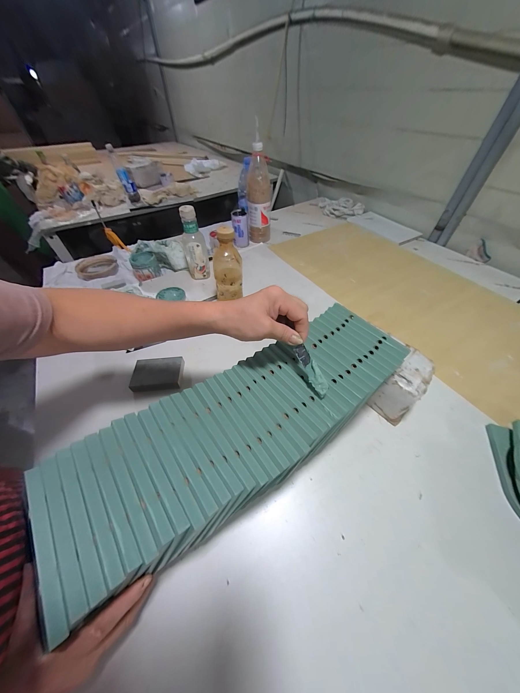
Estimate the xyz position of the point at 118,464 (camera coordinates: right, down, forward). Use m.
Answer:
(-0.160, 0.134, 0.249)

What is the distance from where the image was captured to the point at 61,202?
46.86 inches

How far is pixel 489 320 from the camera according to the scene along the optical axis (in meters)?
0.58

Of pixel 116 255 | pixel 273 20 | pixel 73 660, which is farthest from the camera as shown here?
pixel 273 20

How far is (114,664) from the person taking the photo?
0.25 meters

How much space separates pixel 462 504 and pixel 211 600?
15.20 inches

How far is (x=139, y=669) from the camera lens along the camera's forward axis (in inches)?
9.80

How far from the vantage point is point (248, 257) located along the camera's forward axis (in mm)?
793

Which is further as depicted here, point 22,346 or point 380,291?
point 380,291

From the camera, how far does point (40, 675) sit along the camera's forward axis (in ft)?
0.61

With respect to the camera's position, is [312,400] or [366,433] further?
[366,433]

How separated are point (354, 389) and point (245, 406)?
0.15 metres

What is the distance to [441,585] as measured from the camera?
0.29 m

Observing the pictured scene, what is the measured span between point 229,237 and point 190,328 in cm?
30.3

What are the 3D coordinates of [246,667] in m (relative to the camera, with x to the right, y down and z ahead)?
(-0.015, 0.360, 0.247)

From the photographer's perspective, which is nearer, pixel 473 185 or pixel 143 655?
pixel 143 655

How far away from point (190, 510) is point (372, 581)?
266mm

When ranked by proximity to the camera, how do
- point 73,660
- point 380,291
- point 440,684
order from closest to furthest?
point 73,660 < point 440,684 < point 380,291

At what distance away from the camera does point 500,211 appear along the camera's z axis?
0.71 metres

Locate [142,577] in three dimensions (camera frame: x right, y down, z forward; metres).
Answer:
(-0.124, 0.245, 0.234)

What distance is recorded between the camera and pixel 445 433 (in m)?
0.40

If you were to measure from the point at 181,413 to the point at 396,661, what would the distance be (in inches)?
14.47

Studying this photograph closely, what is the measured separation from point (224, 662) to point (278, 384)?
317mm
